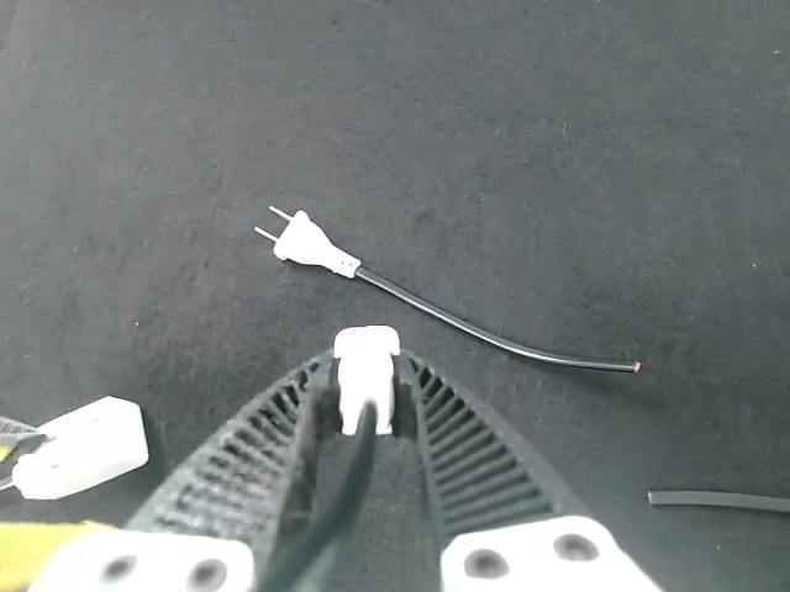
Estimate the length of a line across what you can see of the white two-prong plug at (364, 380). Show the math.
Physical size ≈ 1.2 cm
Endpoints: (337, 380), (393, 380)
Size in pixels = 393 - 337 = 56 px
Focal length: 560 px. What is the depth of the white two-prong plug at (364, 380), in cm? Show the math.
Depth = focal length × physical size / size in pixels = 560 × 1.2 / 56 = 12.0 cm
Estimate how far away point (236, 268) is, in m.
0.273
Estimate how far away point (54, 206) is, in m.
0.307
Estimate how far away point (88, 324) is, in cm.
27.6
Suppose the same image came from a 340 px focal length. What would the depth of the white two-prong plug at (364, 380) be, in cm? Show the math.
Depth = focal length × physical size / size in pixels = 340 × 1.2 / 56 = 7.3 cm
